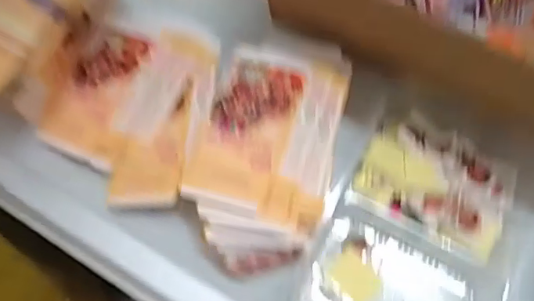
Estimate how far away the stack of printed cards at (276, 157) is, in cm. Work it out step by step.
Edge pixels: (284, 42), (236, 276)
Actual size ~ 18.2 cm
Apparent size = sqrt((284 - 236)**2 + (276 - 42)**2) = 239 px
Focal length ~ 510 px
Distance from the camera = focal length * actual size / apparent size = 510 * 18.2 / 239 = 38.8 cm
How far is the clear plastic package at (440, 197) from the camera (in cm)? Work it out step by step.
Edge pixels: (363, 156), (503, 224)
Actual size ~ 12.2 cm
Apparent size = sqrt((503 - 363)**2 + (224 - 156)**2) = 156 px
Distance from the camera = focal length * actual size / apparent size = 510 * 12.2 / 156 = 39.9 cm
